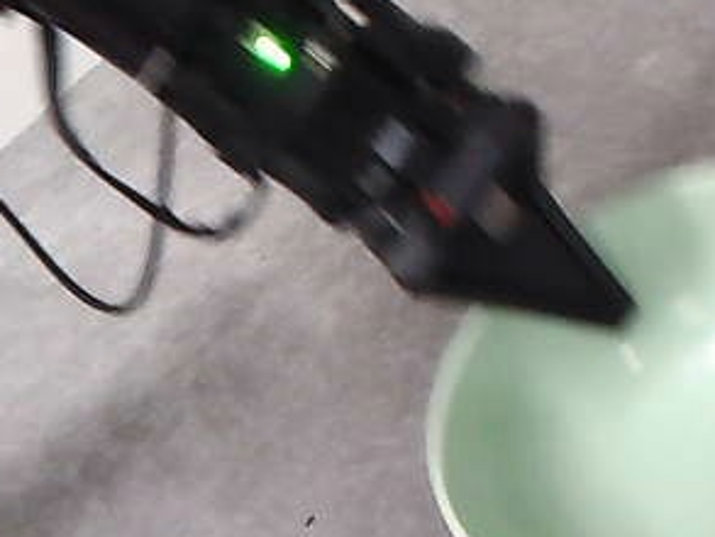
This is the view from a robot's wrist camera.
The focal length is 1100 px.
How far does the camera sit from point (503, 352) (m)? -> about 0.334 meters
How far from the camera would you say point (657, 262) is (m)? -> about 0.325 meters
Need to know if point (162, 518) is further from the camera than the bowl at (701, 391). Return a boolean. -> true
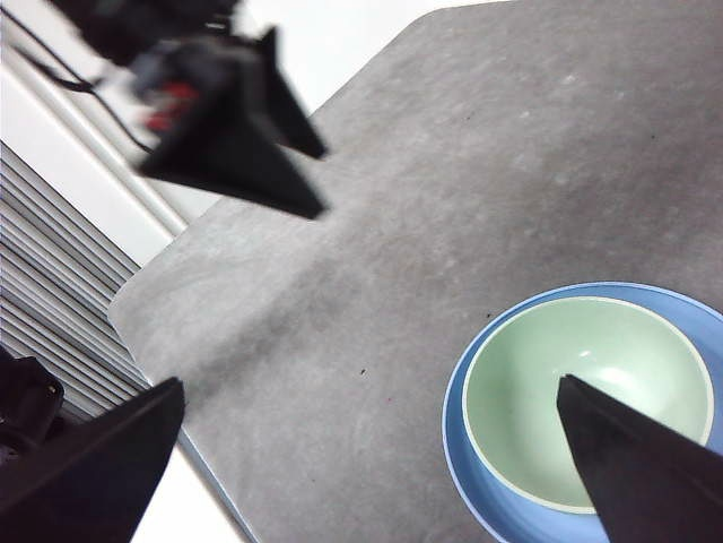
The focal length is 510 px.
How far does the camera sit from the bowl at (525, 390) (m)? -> about 0.352 meters
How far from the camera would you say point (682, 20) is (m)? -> about 0.570 meters
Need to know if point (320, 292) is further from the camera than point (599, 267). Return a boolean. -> true
